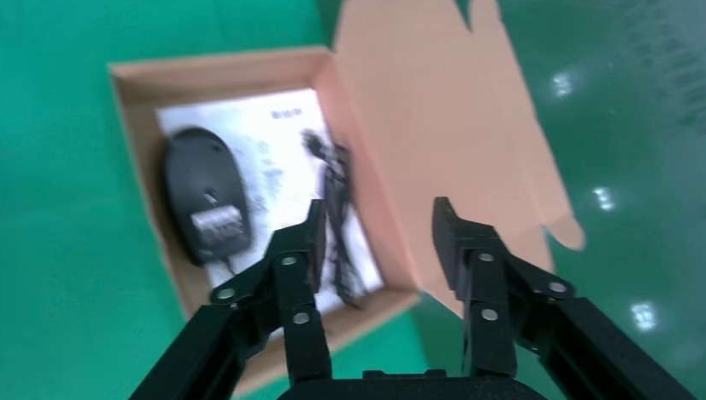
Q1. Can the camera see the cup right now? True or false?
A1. false

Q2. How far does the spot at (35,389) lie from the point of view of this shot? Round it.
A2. about 23 centimetres

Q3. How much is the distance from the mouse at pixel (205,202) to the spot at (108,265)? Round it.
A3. about 8 centimetres

